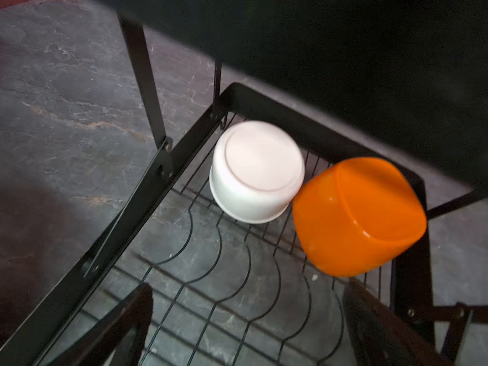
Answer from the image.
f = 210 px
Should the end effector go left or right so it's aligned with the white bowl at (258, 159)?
Right
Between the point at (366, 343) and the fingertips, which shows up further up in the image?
The fingertips
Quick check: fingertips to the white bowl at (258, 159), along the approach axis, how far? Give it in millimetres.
141 millimetres
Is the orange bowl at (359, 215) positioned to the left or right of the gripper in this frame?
Right
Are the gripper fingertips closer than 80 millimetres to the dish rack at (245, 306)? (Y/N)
N
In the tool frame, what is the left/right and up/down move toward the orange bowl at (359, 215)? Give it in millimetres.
101 millimetres right; 20 millimetres down
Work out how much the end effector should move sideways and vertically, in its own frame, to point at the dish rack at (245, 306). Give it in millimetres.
2 millimetres right; 111 millimetres down
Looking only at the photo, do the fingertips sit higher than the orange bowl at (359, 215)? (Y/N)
N
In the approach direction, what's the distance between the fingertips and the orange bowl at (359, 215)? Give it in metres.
0.083 metres
